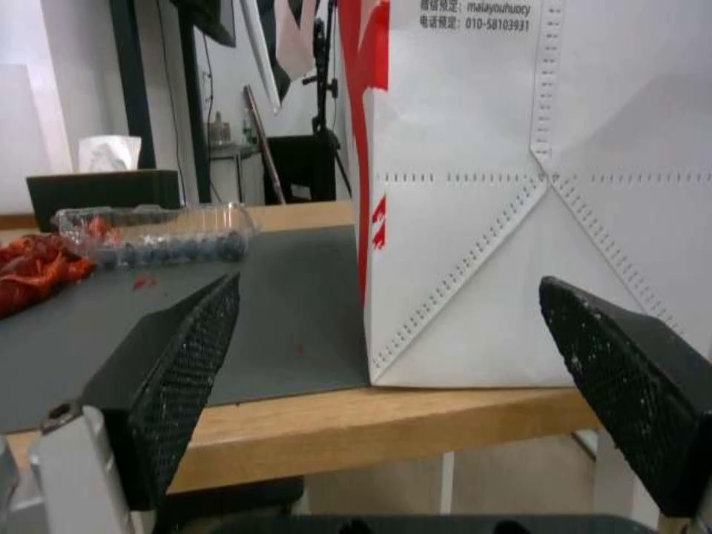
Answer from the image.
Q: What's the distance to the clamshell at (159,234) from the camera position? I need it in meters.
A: About 0.422 meters.
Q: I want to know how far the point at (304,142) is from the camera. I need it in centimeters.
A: About 263.1 centimeters.
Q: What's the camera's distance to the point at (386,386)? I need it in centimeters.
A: About 21.2 centimeters.
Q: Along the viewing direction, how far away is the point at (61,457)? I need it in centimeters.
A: About 6.2 centimeters.
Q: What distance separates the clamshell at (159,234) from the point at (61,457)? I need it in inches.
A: About 16.1 inches.
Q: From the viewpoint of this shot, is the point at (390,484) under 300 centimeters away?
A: Yep.
